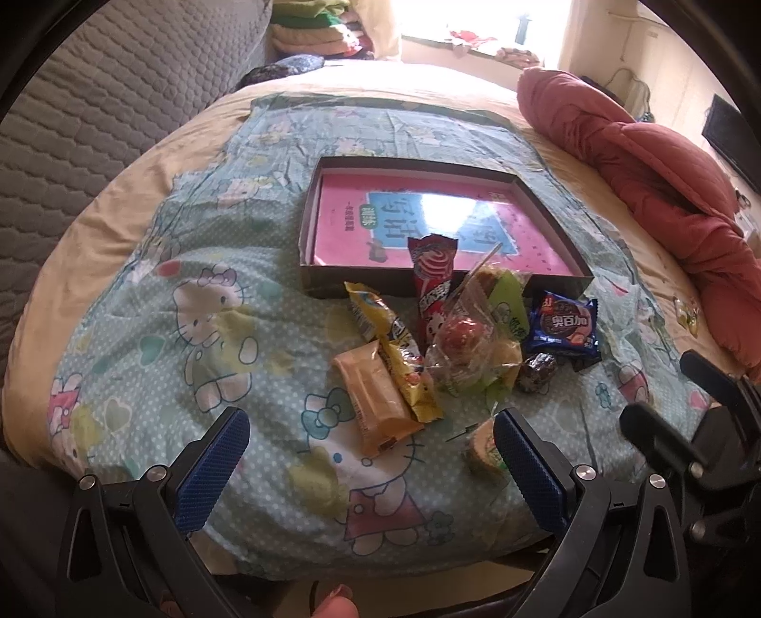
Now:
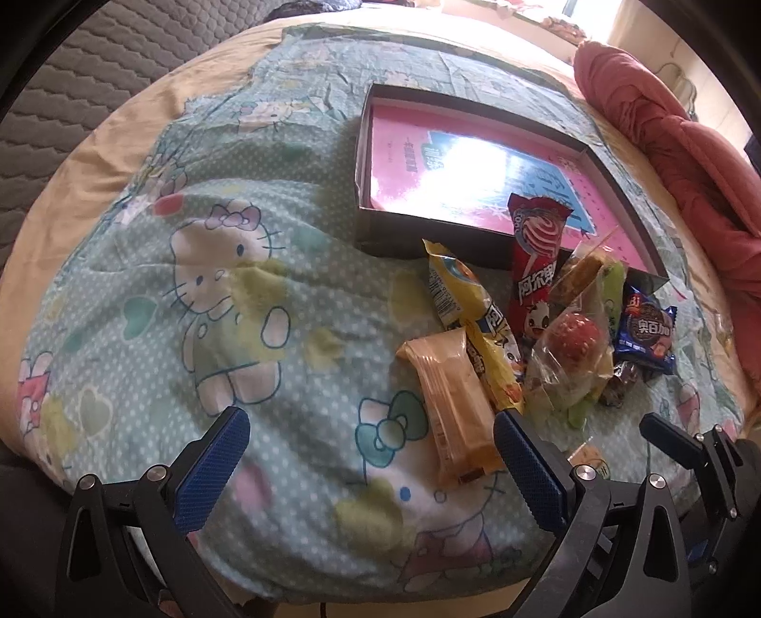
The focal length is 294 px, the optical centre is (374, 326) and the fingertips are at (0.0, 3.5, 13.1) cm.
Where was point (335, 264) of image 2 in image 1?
[287, 305]
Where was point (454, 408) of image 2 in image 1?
[366, 392]
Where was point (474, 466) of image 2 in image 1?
[388, 435]
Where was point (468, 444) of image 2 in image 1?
[379, 417]
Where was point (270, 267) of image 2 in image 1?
[243, 310]
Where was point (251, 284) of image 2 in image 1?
[231, 322]
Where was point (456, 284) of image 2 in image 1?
[370, 310]
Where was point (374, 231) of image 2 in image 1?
[313, 281]
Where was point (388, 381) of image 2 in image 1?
[325, 382]
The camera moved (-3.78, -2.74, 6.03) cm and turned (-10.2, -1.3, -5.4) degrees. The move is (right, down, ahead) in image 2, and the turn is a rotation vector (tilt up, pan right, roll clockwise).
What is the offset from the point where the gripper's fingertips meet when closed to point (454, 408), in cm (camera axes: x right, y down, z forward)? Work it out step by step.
Match in image 1: (366, 392)
Lens distortion: small
With the camera's turn undone = (366, 392) rotated by (10.2, 1.3, 5.4) degrees = (369, 338)
Parallax in x = 369 − 454 = -85 px
Pixels from centre = 369 − 374 = -5 px
Depth = (focal length × move right − pixels from centre × move ahead) / parallax = (294 × (-3.78) − (-5) × 6.03) / (-85) = (-1111.32 − (-30.15)) / (-85) = -1081.17 / (-85) = 12.7 cm
Right of the camera ≈ 3.6 cm
Down from the camera ≈ 3.7 cm
Offset = (right, down, depth) − fingertips = (3.6, 3.7, 12.7) − (0.0, 3.5, 13.1) = (3.6, 0.2, -0.4) cm
Between the fingers? maybe
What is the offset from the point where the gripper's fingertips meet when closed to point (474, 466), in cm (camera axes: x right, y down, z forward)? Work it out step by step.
Match in image 1: (388, 435)
Lens distortion: too large to triangulate
Depth by eye ≈ 11.6 cm
Right of the camera ≈ 4.5 cm
Down from the camera ≈ 6.3 cm
Offset = (right, down, depth) − fingertips = (4.5, 6.3, 11.6) − (0.0, 3.5, 13.1) = (4.5, 2.8, -1.5) cm
Between the fingers? no
